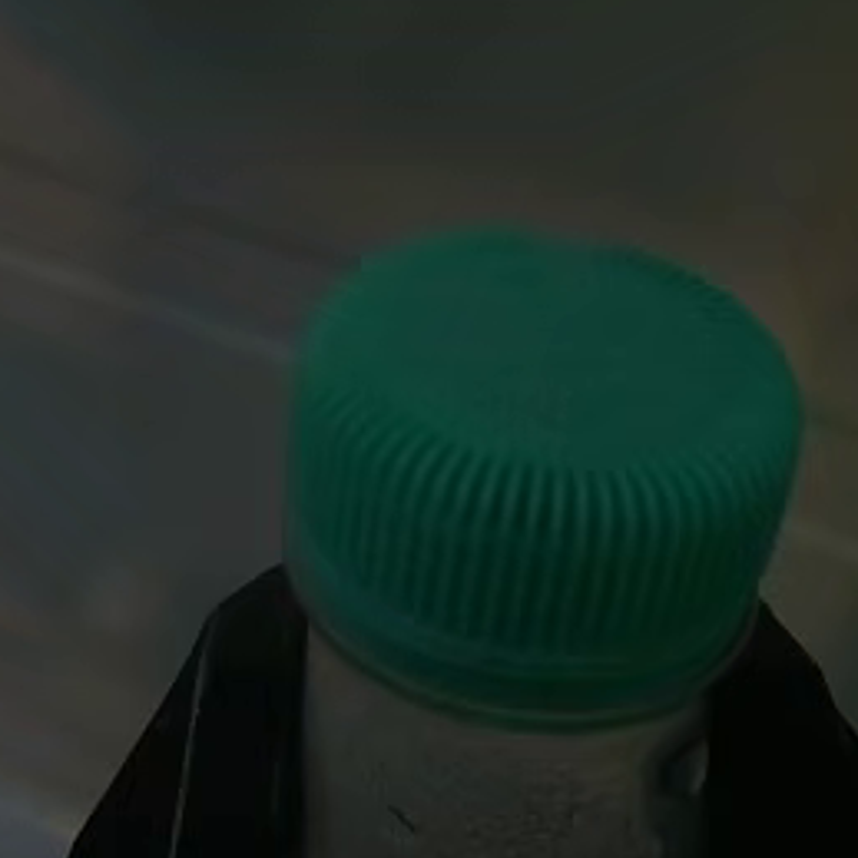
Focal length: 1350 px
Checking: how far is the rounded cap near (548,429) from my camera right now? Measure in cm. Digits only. 7.0
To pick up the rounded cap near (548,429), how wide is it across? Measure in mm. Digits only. 26
